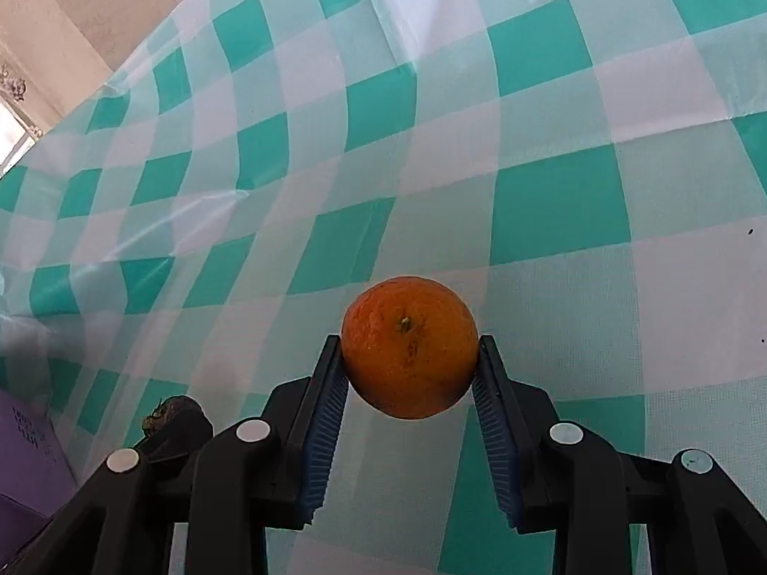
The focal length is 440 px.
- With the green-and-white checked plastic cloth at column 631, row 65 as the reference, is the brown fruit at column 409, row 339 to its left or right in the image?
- left
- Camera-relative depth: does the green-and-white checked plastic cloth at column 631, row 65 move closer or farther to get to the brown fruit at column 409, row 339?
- closer
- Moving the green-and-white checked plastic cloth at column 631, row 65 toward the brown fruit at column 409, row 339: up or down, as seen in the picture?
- down
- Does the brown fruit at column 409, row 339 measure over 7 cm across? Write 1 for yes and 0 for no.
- 0
